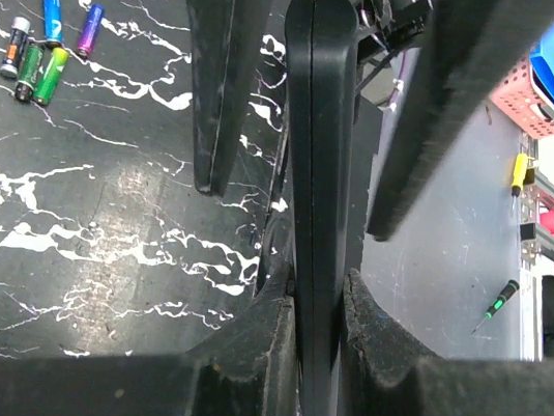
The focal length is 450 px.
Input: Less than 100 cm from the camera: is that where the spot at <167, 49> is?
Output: Yes
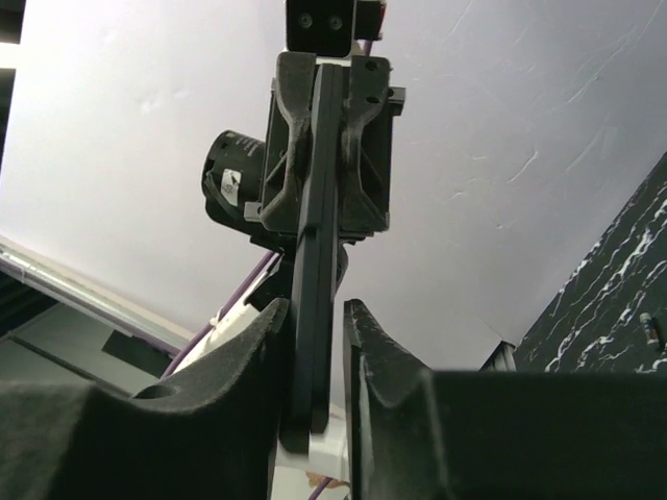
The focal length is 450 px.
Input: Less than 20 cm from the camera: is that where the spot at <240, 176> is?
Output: No
